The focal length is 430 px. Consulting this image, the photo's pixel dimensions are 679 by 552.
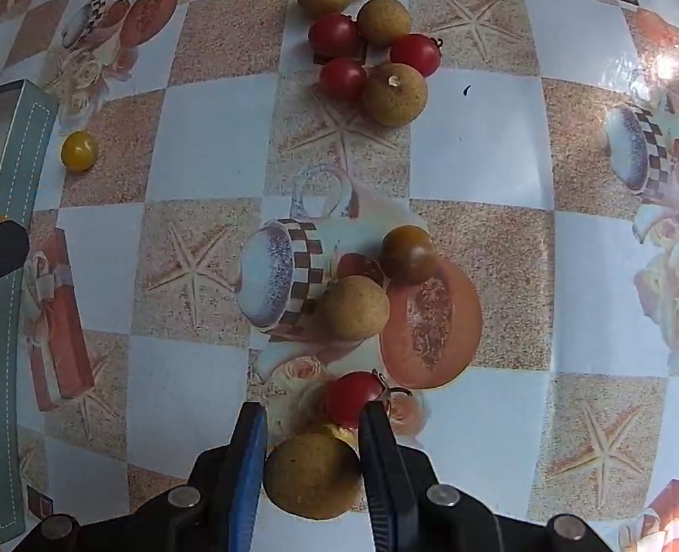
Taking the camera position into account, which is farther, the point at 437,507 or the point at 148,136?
the point at 148,136

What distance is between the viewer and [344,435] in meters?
0.153

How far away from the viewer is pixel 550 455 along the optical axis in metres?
0.151

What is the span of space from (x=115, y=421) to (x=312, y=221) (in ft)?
0.454

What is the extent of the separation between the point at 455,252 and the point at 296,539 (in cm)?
14.2

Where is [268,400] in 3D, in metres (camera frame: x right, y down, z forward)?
(-0.030, 0.052, 0.173)

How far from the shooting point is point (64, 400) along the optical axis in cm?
19.1

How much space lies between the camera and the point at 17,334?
20.1 centimetres

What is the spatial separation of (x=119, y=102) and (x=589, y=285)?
25.6 centimetres

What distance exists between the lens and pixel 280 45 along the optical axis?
0.639 feet

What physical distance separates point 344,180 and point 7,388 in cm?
22.4

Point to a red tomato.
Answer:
(353,399)

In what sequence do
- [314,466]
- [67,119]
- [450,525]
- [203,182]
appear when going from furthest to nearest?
1. [67,119]
2. [203,182]
3. [314,466]
4. [450,525]

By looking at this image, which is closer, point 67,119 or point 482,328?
point 482,328

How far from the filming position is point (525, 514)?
14.9cm

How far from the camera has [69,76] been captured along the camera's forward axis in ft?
0.727

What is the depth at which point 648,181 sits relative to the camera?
0.157 m

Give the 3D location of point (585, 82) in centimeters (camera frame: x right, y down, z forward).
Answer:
(11.9, -9.5, 16.7)
